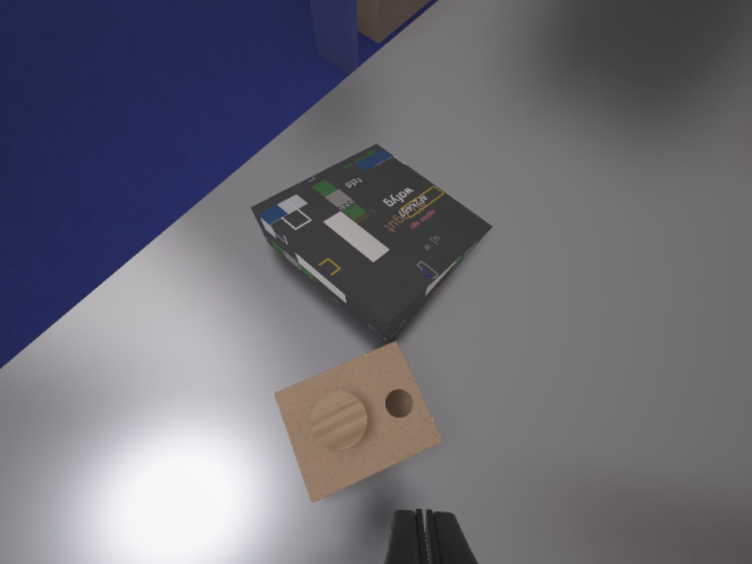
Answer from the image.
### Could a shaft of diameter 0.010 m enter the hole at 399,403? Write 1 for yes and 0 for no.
1

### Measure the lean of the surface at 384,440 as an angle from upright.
~90 deg

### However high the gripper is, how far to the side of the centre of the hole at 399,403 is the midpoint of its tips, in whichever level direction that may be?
~0.057 m

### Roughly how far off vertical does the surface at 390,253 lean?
~68 deg

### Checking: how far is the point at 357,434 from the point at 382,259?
~0.138 m

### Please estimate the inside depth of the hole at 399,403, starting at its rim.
~0.022 m

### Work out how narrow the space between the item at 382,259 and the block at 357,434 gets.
~0.007 m

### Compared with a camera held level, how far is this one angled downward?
~68 deg

